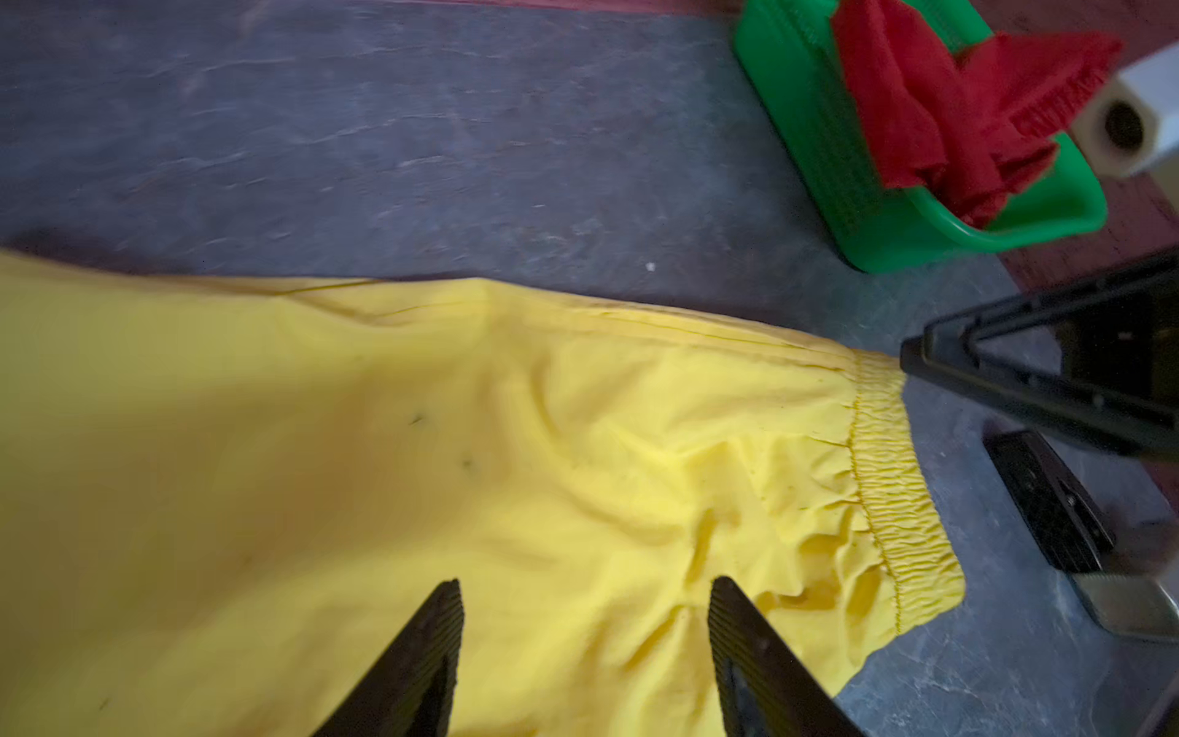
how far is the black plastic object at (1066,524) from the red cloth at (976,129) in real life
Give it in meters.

Approximately 0.297 m.

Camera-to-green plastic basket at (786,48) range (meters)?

Approximately 0.394 m.

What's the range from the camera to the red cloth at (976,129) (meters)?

Approximately 0.275 m.

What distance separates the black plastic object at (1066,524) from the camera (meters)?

Approximately 0.328 m.

